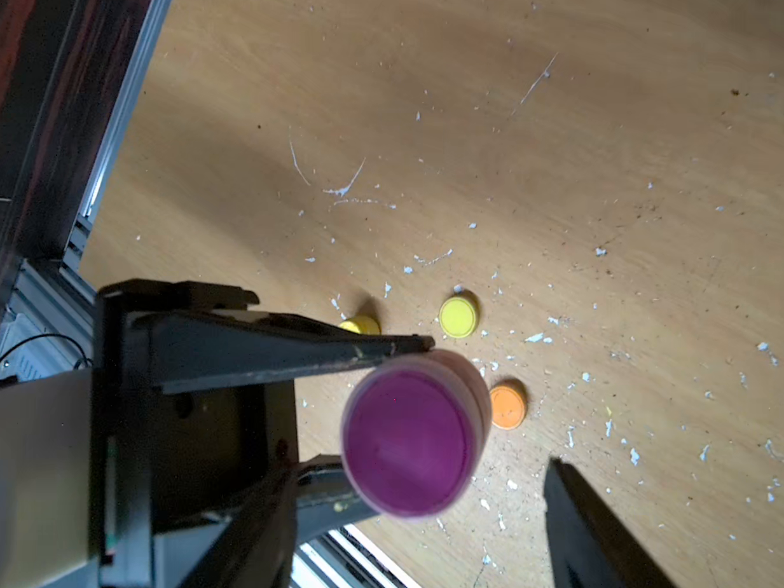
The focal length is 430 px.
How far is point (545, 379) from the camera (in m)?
0.340
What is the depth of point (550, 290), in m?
0.340
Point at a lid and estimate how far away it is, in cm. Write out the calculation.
Pixel: (409, 441)
Endpoints: (340, 435), (488, 435)
Apparent span = 488 - 340 = 148 px
Physical span ≈ 3.3 cm
Depth = focal length · physical span / apparent span = 430 · 3.3 / 148 = 9.6 cm
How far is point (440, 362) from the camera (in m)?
0.100
